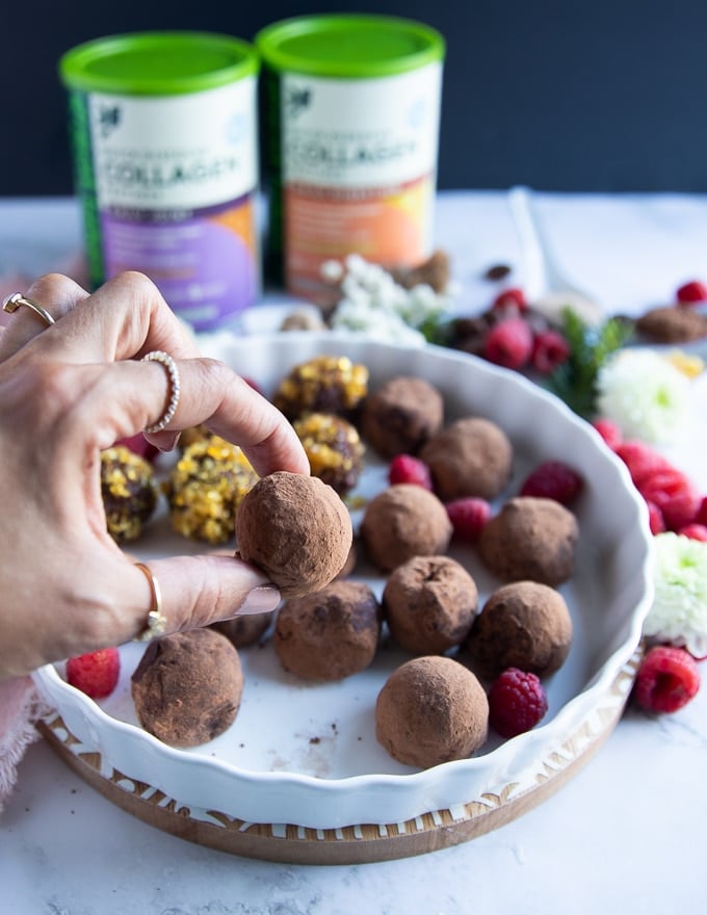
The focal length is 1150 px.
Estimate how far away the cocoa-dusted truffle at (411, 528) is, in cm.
43.1
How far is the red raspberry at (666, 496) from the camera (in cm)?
46.3
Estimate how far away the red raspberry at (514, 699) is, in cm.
36.8
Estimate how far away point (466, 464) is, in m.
0.474
